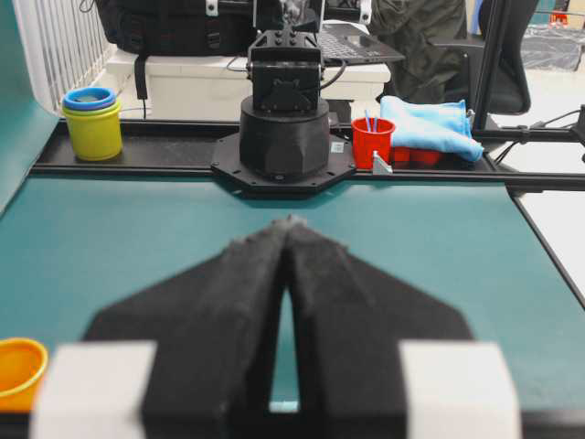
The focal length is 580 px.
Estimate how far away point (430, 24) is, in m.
1.861
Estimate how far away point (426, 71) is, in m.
1.920
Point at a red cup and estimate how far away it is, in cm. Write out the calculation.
Location: (372, 143)
Edge pixels: (352, 144), (390, 144)
Apparent size = 390 - 352 = 38 px
Actual size ≈ 4.9 cm
Depth = focal length · actual size / apparent size = 580 · 4.9 / 38 = 74.8 cm
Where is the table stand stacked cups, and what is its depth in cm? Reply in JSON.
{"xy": [91, 121], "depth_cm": 73.0}
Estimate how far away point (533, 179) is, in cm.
74.9
